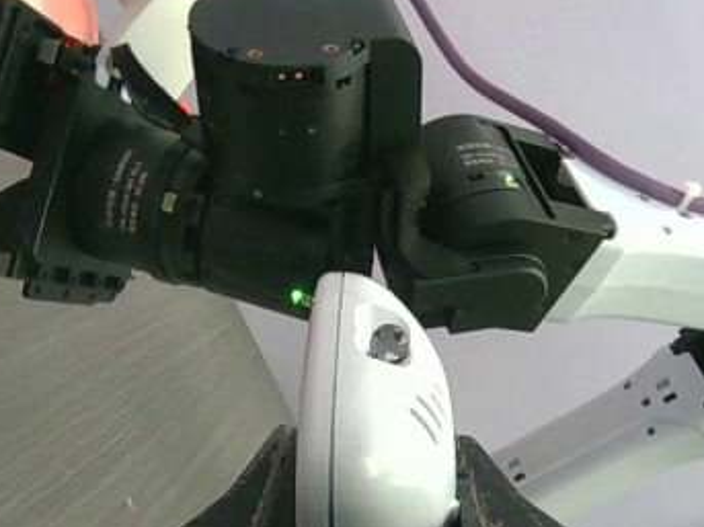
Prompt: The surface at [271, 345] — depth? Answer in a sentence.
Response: The surface at [271, 345] has a depth from the camera of 0.829 metres.

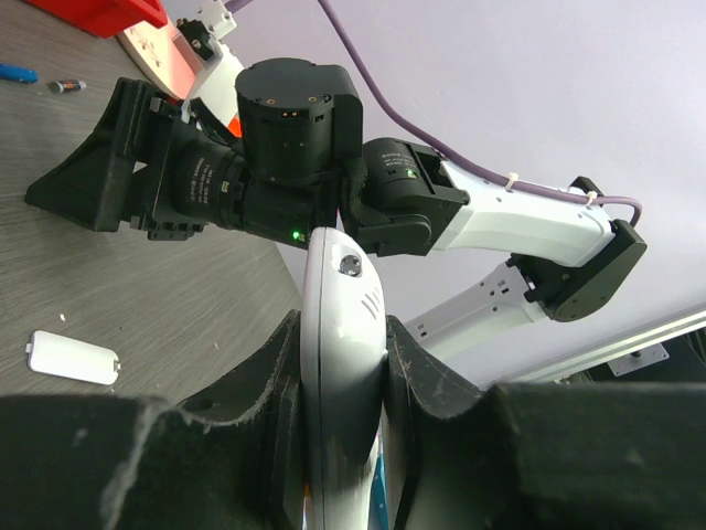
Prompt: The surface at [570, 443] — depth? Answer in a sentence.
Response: The surface at [570, 443] has a depth from the camera of 0.032 metres.

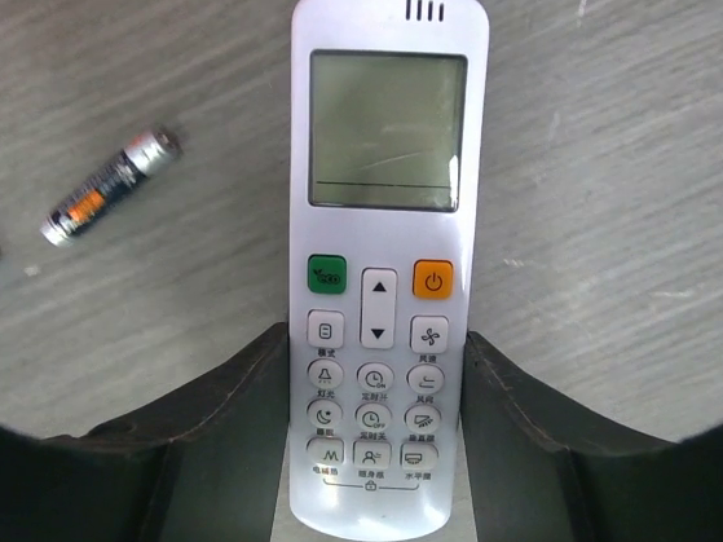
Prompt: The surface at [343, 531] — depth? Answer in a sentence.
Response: The surface at [343, 531] has a depth from the camera of 0.139 metres.

